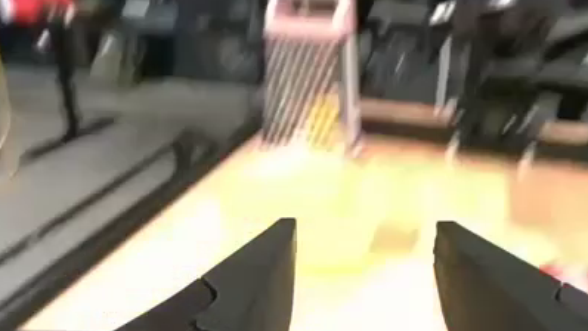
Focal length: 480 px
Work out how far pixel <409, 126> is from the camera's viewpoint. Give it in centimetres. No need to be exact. 76 cm
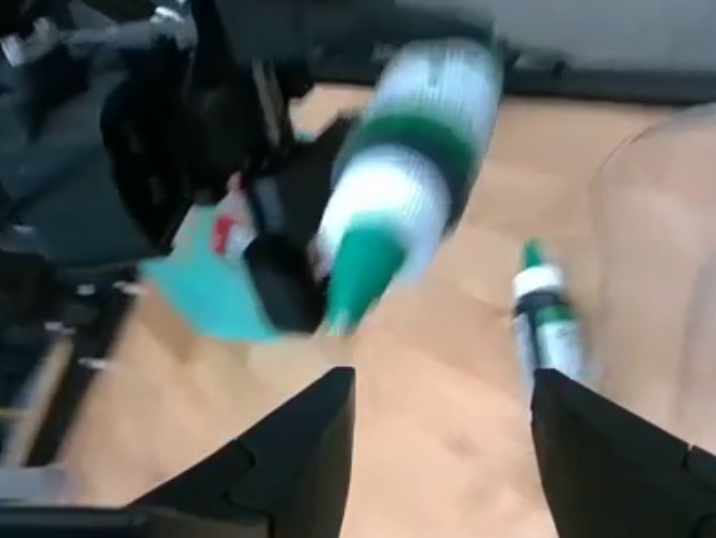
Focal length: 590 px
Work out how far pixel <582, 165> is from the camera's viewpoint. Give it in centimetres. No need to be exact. 37 cm
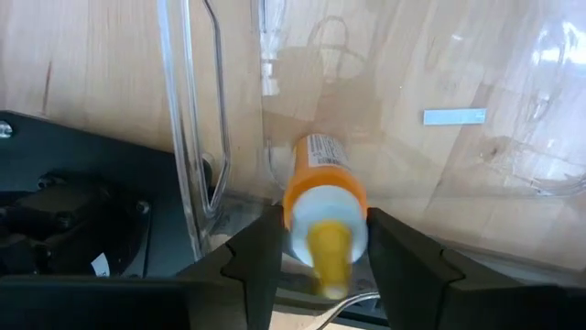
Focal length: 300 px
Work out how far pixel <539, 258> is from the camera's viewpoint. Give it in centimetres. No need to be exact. 22 cm
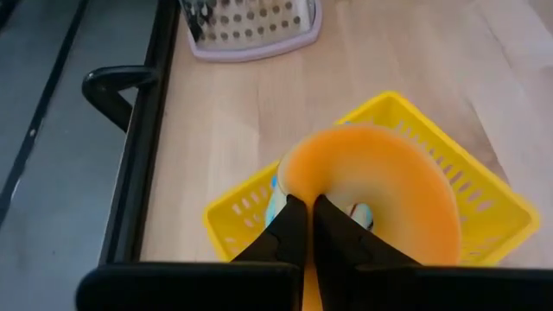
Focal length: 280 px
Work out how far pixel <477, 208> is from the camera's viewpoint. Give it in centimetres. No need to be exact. 17 cm
